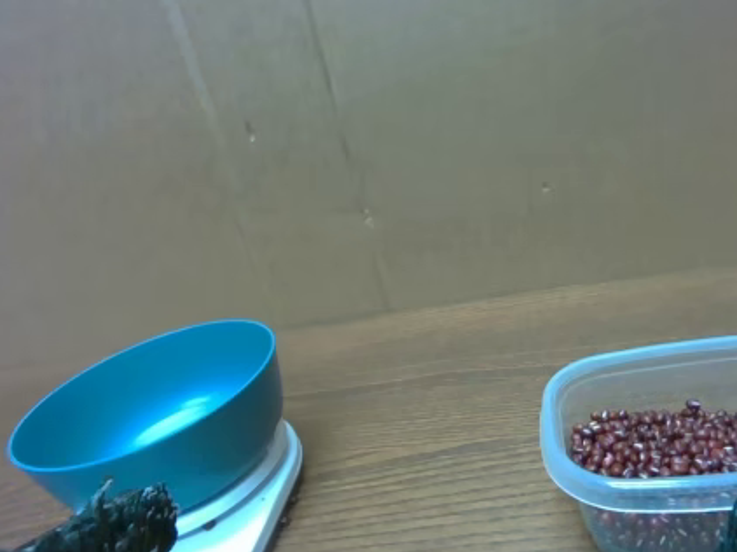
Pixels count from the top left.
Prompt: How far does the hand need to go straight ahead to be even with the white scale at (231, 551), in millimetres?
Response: 172 mm

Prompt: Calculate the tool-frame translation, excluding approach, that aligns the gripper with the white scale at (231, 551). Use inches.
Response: Left: 5.2 in, down: 7.7 in

